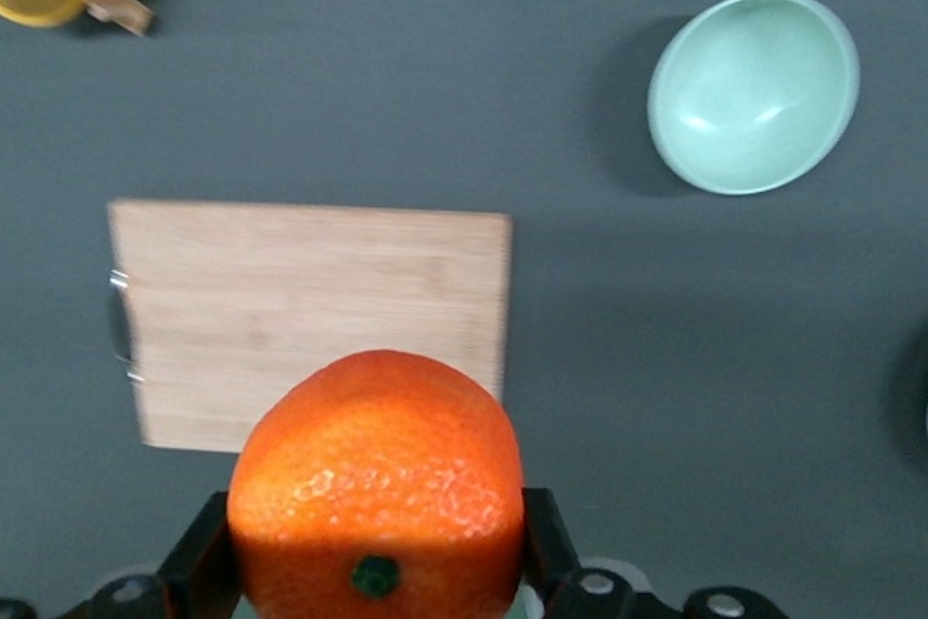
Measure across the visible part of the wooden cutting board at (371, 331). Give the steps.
Physical span: about 33.3 cm
Opposite edges: (129, 324), (504, 335)
Span in the image = sqrt((504 - 129)^2 + (335 - 324)^2) = 375 px
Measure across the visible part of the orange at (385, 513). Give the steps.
Physical span: about 6.1 cm
Opposite edges: (227, 513), (522, 513)
Span in the image = 522 - 227 = 295 px
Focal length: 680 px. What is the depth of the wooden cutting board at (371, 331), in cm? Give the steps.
Distance = focal length * physical span / span in the image = 680 * 33.3 / 375 = 60.4 cm
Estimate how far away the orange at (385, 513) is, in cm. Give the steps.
Distance = focal length * physical span / span in the image = 680 * 6.1 / 295 = 14.1 cm
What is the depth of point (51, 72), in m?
0.539
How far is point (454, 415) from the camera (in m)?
0.143
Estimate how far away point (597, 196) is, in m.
0.546
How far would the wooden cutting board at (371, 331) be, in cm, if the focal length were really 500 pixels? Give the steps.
Distance = focal length * physical span / span in the image = 500 * 33.3 / 375 = 44.4 cm
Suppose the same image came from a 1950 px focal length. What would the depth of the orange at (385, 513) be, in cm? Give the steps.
Distance = focal length * physical span / span in the image = 1950 * 6.1 / 295 = 40.3 cm
